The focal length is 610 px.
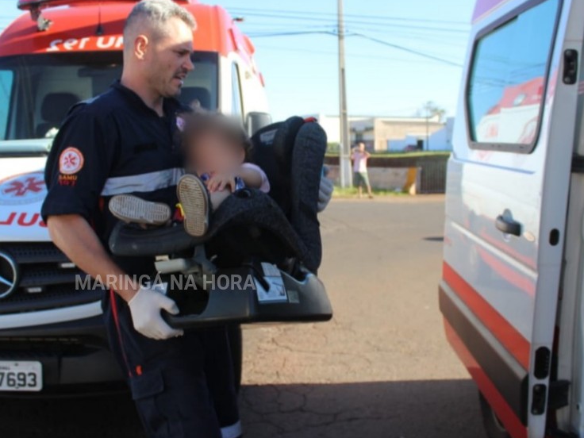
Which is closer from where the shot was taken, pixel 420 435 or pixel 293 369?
pixel 420 435

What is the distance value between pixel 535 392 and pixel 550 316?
0.31 meters

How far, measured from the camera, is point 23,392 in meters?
2.96

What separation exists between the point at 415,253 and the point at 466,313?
5.85 metres

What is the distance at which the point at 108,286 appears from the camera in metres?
1.92

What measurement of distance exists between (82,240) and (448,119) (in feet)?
11.1

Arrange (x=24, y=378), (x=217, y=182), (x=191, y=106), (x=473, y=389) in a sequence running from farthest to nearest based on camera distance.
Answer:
(x=473, y=389)
(x=24, y=378)
(x=191, y=106)
(x=217, y=182)

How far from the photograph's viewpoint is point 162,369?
2.01 meters

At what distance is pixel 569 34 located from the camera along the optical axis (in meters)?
2.27

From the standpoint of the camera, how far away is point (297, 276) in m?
2.17

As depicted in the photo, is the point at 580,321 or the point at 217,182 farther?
the point at 580,321

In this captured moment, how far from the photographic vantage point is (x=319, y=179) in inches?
83.0

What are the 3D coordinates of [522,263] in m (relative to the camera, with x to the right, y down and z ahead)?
(0.95, 0.18, 2.52)

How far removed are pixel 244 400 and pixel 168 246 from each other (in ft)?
8.16

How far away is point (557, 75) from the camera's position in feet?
7.50

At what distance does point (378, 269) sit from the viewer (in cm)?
803

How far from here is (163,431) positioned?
2020 millimetres

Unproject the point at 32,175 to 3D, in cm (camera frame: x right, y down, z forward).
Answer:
(-150, -25, 350)

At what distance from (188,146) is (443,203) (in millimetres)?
15879

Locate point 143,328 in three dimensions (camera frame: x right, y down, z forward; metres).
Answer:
(-0.45, 0.33, 1.85)

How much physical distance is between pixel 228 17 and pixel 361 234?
22.6ft

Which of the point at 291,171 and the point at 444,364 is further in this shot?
the point at 444,364

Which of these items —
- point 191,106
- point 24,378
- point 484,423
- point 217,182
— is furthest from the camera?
point 484,423
